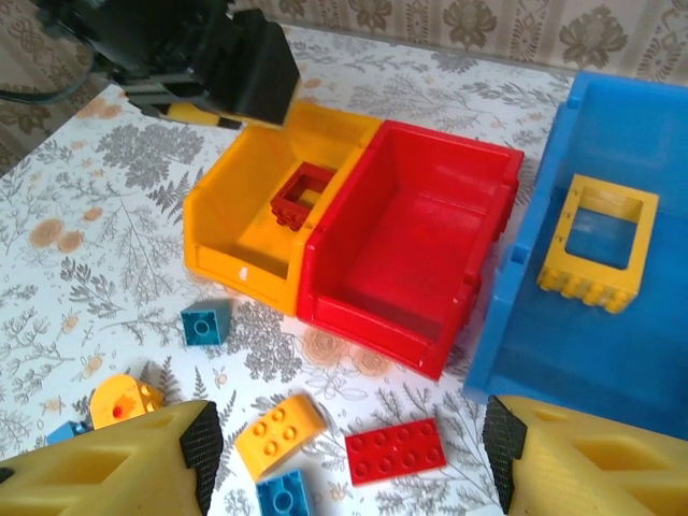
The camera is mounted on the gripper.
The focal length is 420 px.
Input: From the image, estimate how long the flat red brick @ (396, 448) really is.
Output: 6.3 centimeters.
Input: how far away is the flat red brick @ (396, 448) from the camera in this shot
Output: 27.9 centimeters.
